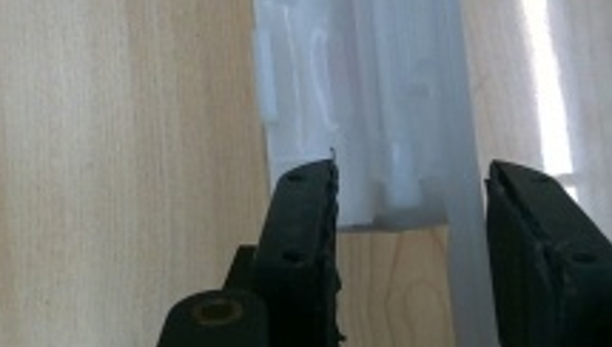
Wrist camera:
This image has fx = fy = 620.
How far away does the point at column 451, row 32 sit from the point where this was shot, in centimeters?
Close to 8.3 cm.
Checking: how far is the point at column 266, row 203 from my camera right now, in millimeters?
I'd estimate 185 mm.
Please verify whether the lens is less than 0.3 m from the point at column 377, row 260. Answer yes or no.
yes
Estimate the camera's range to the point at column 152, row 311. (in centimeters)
18.9 cm, roughly.
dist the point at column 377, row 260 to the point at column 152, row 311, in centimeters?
Somewhere around 6.9 cm.
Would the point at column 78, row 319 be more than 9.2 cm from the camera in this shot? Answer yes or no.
yes
